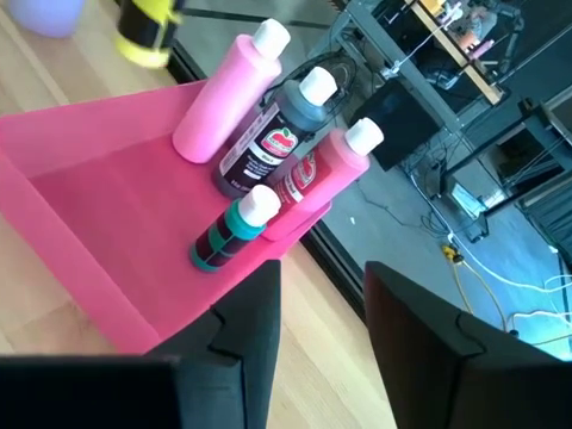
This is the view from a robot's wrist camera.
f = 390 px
Q: gripper has to go right for the tall pink bottle located at [232, 91]?
A: No.
Q: vertical offset, wrist-cam image, gripper line to the tall pink bottle located at [232, 91]
Tell me briefly.
A: 0.034 m up in the wrist view.
Q: How far does the hand have to reach forward to get level with the pink tray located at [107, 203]? Answer in a sentence.
A: It's 0.215 m.
Q: teleop check: sideways distance from claw to the pink tray? Tell me briefly.
A: Best guess: 0.167 m to the left.
